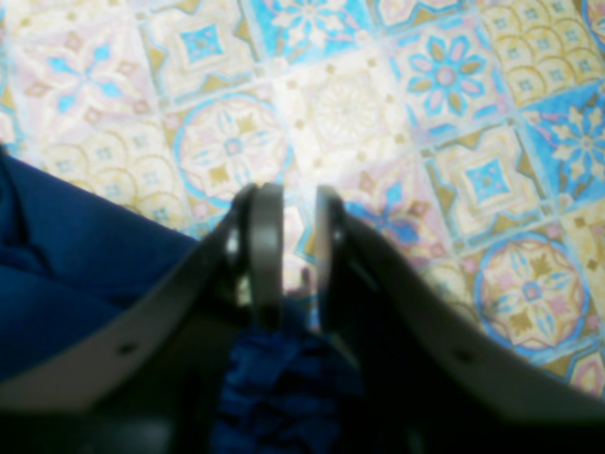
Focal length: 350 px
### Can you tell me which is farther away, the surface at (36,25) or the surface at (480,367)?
The surface at (36,25) is more distant.

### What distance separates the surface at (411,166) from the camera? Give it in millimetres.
I'd estimate 262 mm.

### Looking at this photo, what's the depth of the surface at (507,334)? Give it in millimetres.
It's about 253 mm away.

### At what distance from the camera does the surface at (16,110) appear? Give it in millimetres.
236 mm, roughly.

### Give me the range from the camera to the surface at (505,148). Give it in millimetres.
Its depth is about 273 mm.

